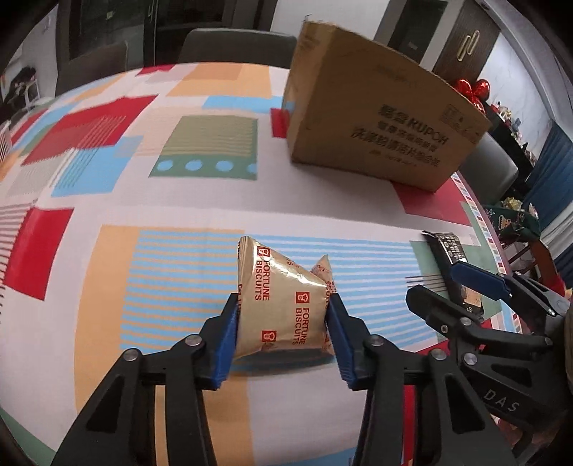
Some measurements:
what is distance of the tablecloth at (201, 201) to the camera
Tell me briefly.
Roughly 173 millimeters from the viewpoint.
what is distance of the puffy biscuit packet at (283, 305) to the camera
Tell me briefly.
Roughly 104 millimeters from the viewpoint.
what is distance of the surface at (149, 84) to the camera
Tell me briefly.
Roughly 304 millimeters from the viewpoint.
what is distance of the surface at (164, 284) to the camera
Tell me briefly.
Roughly 132 millimeters from the viewpoint.
